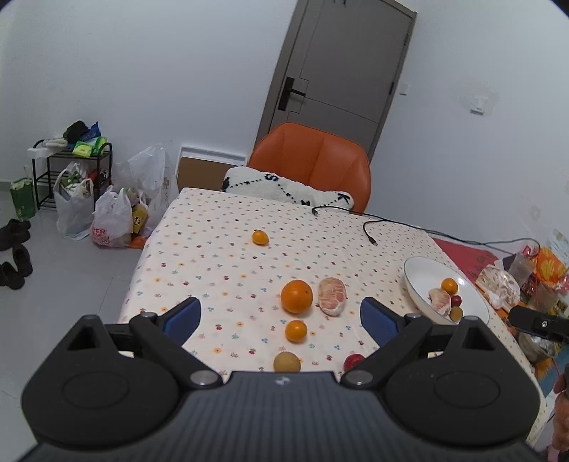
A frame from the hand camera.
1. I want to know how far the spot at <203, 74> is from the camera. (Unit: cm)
140 cm.
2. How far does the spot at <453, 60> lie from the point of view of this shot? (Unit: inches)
Somewhere near 42 in.
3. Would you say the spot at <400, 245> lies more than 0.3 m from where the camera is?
yes
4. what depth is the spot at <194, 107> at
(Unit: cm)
The depth is 150 cm.
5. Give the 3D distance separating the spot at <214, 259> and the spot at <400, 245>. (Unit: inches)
It's about 18 in.
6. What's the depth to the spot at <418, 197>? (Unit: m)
Close to 1.39 m.
